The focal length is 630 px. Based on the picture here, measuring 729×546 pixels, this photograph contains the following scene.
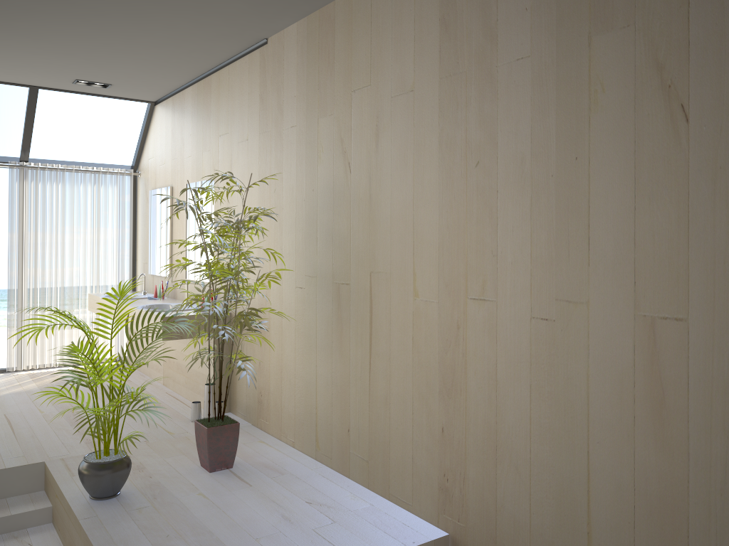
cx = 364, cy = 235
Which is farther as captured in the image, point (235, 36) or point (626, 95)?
point (235, 36)

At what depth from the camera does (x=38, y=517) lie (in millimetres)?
3508

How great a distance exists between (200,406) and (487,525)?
2.61m

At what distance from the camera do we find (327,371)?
3741 millimetres

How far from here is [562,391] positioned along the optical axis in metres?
2.38

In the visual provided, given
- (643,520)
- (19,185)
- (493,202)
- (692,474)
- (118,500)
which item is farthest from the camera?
(19,185)

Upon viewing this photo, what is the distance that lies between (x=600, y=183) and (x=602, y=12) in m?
0.62

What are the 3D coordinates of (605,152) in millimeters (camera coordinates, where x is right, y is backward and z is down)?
(859, -2245, -295)

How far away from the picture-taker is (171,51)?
15.6 feet

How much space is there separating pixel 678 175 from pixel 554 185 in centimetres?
48

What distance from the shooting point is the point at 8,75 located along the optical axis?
5.45 meters

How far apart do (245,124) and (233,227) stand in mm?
1357

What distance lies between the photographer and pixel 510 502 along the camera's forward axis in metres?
2.59

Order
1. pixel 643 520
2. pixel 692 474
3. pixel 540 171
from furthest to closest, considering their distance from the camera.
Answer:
pixel 540 171 → pixel 643 520 → pixel 692 474

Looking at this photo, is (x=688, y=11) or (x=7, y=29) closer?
(x=688, y=11)

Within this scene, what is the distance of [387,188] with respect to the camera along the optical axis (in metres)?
3.28

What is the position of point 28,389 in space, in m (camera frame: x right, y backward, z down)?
(-2.97, -5.57, 1.37)

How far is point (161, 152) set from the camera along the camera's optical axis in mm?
6303

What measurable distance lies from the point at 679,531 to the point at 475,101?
1792mm

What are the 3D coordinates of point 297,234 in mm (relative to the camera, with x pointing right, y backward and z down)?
(-427, -4044, -6)

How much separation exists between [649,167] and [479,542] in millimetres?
1736

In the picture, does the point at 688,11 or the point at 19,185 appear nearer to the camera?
the point at 688,11

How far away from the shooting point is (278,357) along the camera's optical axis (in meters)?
4.24
